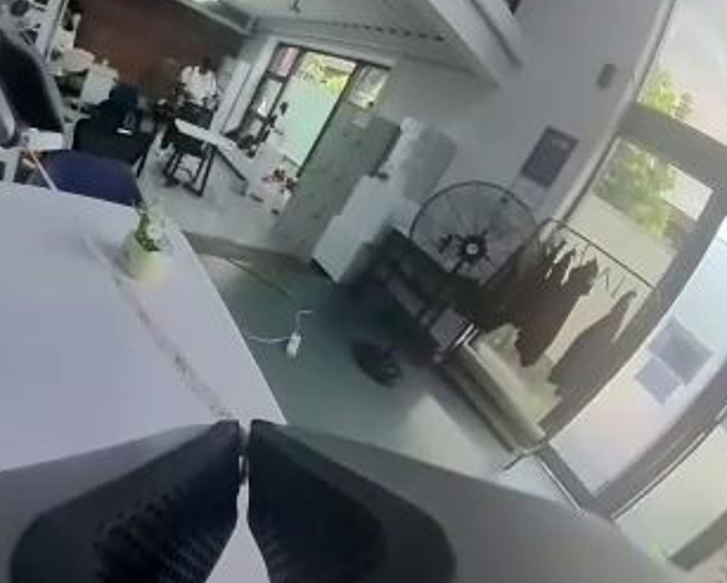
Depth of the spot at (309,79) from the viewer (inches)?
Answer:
about 192.1 inches
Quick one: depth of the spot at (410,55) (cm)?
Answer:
about 378.7 centimeters
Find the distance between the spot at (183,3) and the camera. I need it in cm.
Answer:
about 397.1 centimeters
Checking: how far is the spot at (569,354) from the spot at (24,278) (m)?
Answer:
about 3.066 meters
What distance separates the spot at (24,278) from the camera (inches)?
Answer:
about 19.3 inches
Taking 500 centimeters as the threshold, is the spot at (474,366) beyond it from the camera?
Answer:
no
